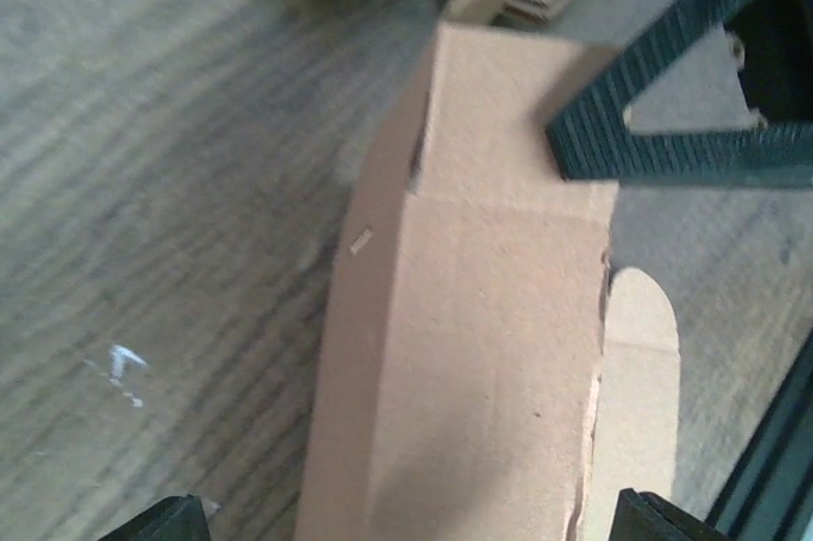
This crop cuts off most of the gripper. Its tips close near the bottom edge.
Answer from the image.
<question>In a straight line, how far is the paper box at (447, 501) from the fingertips in cm? Number only.</question>
<answer>2.5</answer>
